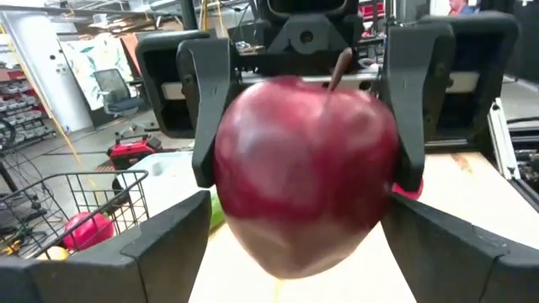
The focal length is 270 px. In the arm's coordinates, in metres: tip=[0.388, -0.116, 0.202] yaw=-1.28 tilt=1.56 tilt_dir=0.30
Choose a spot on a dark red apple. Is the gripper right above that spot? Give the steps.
Dark red apple: pixel (307, 146)
Spot straight below the gripper: (297, 201)
Error right in the picture ≈ 0.004 m
Error up in the picture ≈ -0.026 m, ignoring height (the point only appears above the landing spot because of the viewpoint)
Picture right, in the arm's axes = (cos(yaw), sin(yaw)) = (cos(-1.28), sin(-1.28)) = (0.287, -0.958)
Picture up, in the arm's axes = (-sin(yaw), cos(yaw)) = (0.958, 0.287)
Move = error right * picture right + error up * picture up = 0.004 * (0.287, -0.958) + (-0.026) * (0.958, 0.287) = (-0.024, -0.011) m
New position = tip + move = (0.388, -0.116) + (-0.024, -0.011) = (0.364, -0.127) m
Distance to move = sqrt((-0.024)^2 + (-0.011)^2) = 0.026 m
Lined up (within 0.02 m)? 0.026 >= 0.02, so no
